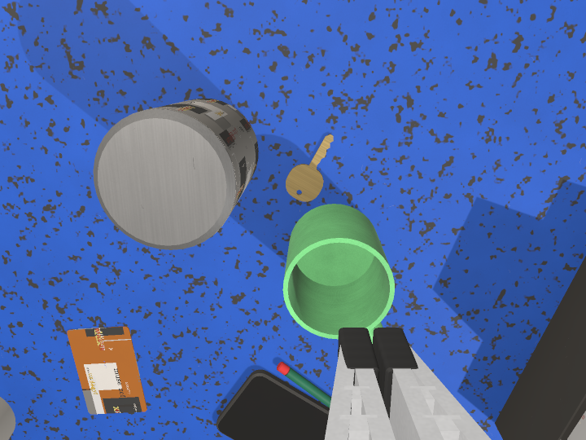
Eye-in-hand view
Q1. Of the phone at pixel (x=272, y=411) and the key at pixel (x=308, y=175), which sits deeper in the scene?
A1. phone

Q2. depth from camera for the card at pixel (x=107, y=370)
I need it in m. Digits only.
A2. 0.400

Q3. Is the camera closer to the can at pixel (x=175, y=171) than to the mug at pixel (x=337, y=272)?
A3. Yes.

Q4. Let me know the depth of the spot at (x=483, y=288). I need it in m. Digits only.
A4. 0.363

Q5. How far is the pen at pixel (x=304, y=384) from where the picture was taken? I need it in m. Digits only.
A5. 0.388

